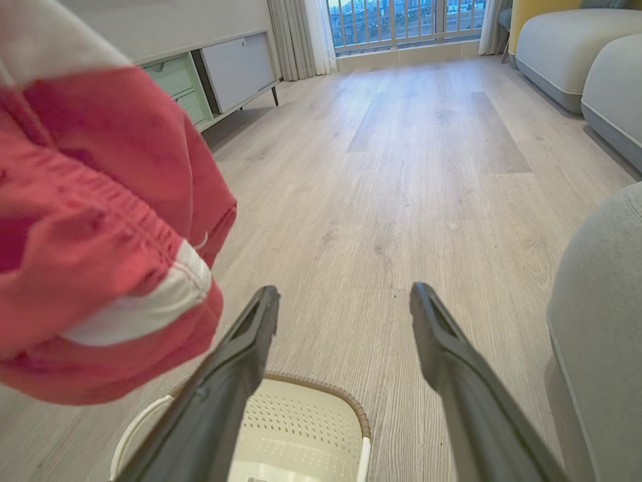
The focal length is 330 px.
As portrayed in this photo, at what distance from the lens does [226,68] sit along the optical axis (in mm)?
1969

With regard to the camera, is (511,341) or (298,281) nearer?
(511,341)

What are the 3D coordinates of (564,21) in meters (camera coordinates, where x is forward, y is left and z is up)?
(1.648, -1.283, 1.157)

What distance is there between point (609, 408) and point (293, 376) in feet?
1.222

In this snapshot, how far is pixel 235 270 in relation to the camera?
99.7cm

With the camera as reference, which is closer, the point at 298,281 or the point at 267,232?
the point at 298,281

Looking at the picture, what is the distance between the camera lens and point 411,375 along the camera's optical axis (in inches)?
24.16

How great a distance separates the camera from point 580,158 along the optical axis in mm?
1164

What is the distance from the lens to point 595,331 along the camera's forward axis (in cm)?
36.5

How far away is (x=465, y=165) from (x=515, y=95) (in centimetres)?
107.4

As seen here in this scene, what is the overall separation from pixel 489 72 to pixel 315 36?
1.895m

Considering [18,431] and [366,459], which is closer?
[366,459]

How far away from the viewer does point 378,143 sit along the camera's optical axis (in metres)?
1.666

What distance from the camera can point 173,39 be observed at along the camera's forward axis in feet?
6.714

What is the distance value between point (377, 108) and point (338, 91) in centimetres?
80.3

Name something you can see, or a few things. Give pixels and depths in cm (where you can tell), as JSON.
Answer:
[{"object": "low cabinet", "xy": [221, 69], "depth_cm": 192.9}, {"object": "basket", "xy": [315, 416], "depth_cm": 49.5}, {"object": "hanging garment", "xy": [48, 221]}]

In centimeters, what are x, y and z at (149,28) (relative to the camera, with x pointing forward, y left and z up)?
(189.3, 95.6, 118.5)

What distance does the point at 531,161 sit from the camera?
1.218m
